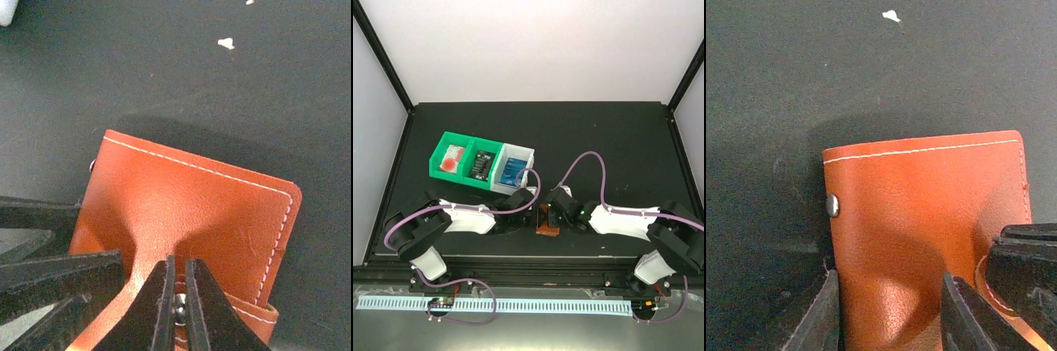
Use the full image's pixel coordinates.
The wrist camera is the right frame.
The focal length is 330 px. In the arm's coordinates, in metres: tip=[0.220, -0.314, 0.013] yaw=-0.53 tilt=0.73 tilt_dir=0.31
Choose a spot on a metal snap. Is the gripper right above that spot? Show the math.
Metal snap: at (832, 205)
Going straight down, the gripper lands at: (890, 293)
Gap right in the picture ~ -0.018 m
Gap up in the picture ~ 0.025 m
Picture right, in the arm's axes = (cos(yaw), sin(yaw)) = (cos(-0.53), sin(-0.53)) = (0.863, -0.506)
Picture up, in the arm's axes = (-sin(yaw), cos(yaw)) = (0.506, 0.863)
Move = gap right * picture right + gap up * picture up = -0.018 * (0.863, -0.506) + 0.025 * (0.506, 0.863) = (-0.003, 0.031) m
Goal = tip + move = (0.220, -0.314) + (-0.003, 0.031) = (0.217, -0.283) m
Length of the move = sqrt((-0.003)**2 + 0.031**2) = 0.031 m
Lined up (within 0.02 m)? 0.031 >= 0.02, so no
